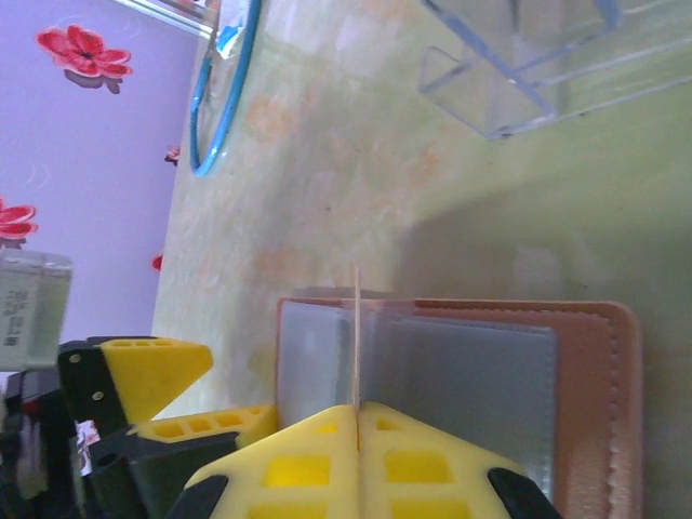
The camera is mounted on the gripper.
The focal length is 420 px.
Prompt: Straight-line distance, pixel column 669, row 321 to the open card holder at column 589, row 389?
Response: Taking depth into account, pixel column 669, row 321 and the open card holder at column 589, row 389 are 0.019 metres apart.

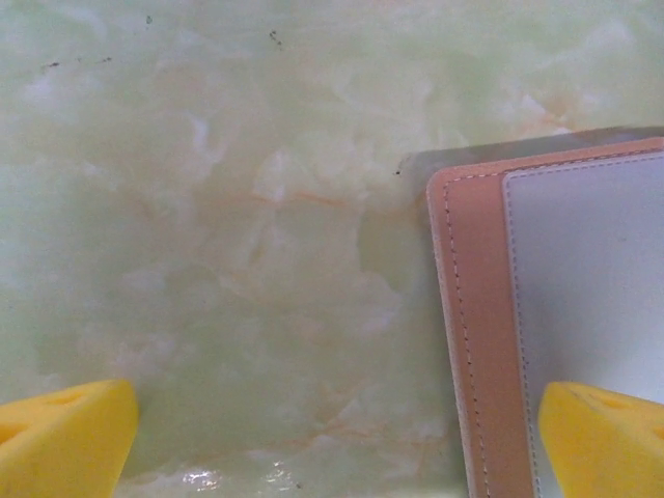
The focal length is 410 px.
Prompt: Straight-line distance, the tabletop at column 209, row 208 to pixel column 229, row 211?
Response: Taking depth into account, the tabletop at column 209, row 208 and pixel column 229, row 211 are 0.005 metres apart.

